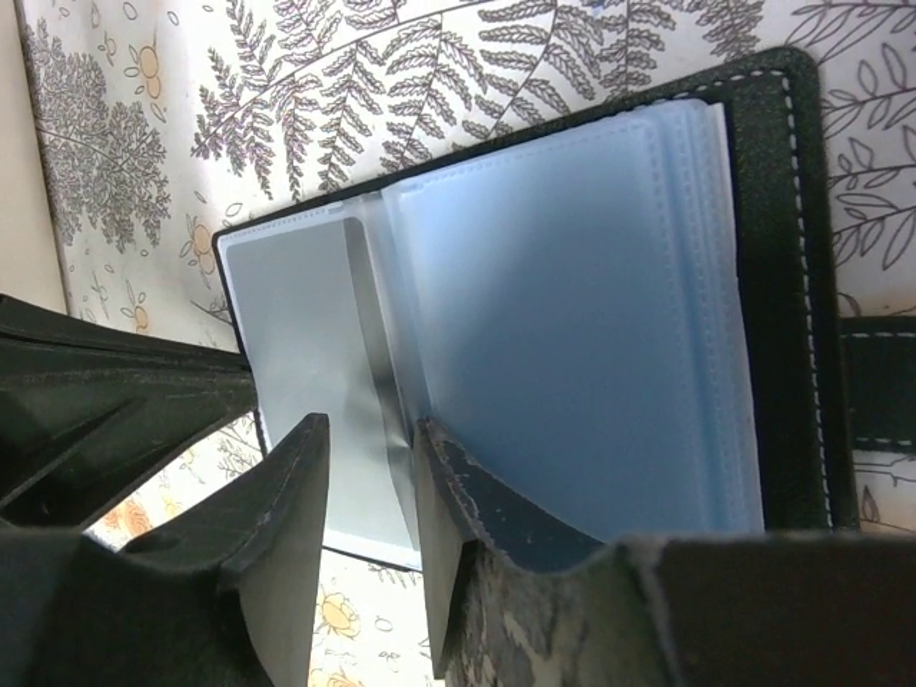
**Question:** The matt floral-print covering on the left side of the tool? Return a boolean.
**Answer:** true

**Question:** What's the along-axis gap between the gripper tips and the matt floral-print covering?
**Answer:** In the gripper's forward direction, the gap from the tips to the matt floral-print covering measures 0.089m.

